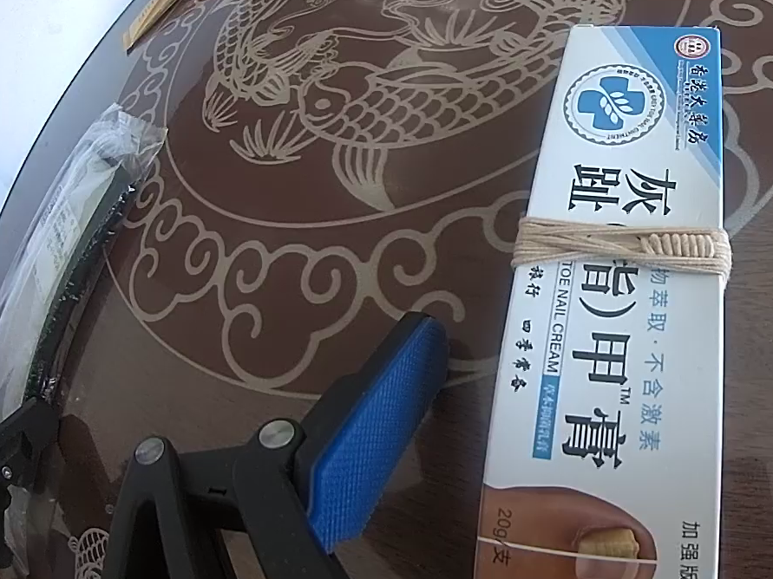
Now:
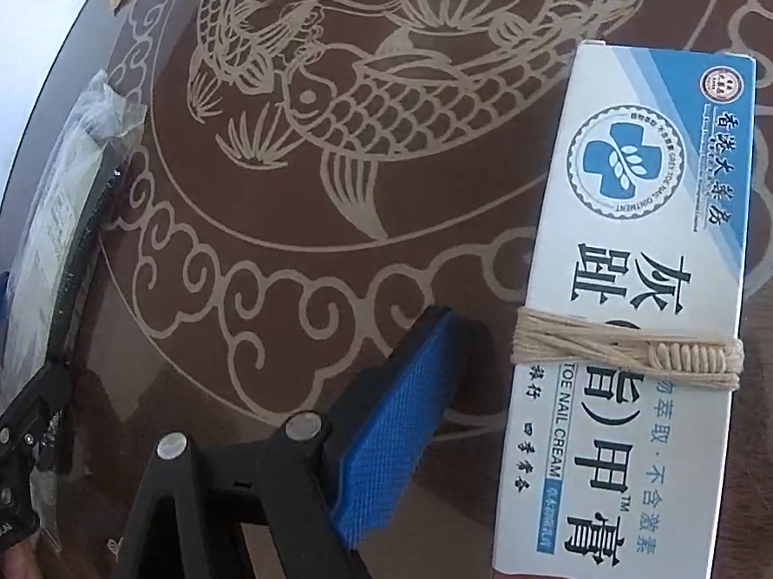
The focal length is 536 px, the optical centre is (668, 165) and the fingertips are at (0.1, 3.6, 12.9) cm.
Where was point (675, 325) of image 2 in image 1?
[664, 222]
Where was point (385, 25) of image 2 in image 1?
[396, 46]
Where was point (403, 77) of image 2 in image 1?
[413, 83]
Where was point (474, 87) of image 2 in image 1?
[477, 87]
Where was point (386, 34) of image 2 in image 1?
[397, 52]
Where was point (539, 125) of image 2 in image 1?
[534, 112]
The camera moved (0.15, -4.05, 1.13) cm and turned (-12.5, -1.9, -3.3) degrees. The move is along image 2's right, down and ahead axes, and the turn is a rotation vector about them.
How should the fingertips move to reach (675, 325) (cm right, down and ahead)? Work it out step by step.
Match in image 1: (664, 222)
Lens distortion: small
With the camera's turn undone = (664, 222) rotated by (12.5, 1.9, 3.3) degrees = (682, 105)
Disparity in y = 105 - 325 = -220 px
Pixels from centre = 105 - 165 = -60 px
Depth = (focal length · move down - pixels from centre · move ahead) / disparity = (536 · (-4.05) - (-60) · 1.13) / (-220) = (-2170.8 - (-67.8)) / (-220) = -2103 / (-220) = 9.6 cm
Right of the camera = (x - centre x) · depth / focal length = (675 - 668) · 9.6 / 536 = 0.1 cm
Down from the camera = (y - centre y) · depth / focal length = (325 - 165) · 9.6 / 536 = 2.9 cm
Offset = (right, down, depth) - fingertips = (0.1, 2.9, 9.6) - (0.1, 3.6, 12.9) = (0.0, -0.7, -3.3) cm
Between the fingers? maybe
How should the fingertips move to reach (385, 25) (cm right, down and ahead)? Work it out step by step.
Match in image 1: (396, 46)
Lens distortion: large, but it has little effect on this depth
With the camera's turn undone = (396, 46) rotated by (12.5, 1.9, 3.3) degrees = (409, -98)
Disparity in y = -98 - 25 = -123 px
Pixels from centre = -98 - 165 = -263 px
Depth = (focal length · move down - pixels from centre · move ahead) / disparity = (536 · (-4.05) - (-263) · 1.13) / (-123) = (-2170.8 - (-297.19)) / (-123) = -1873.61 / (-123) = 15.2 cm
Right of the camera ≈ -9.2 cm
Down from the camera ≈ -4.5 cm
Offset = (right, down, depth) - fingertips = (-9.2, -4.5, 15.2) - (0.1, 3.6, 12.9) = (-9.3, -8.1, 2.3) cm
Between the fingers? no
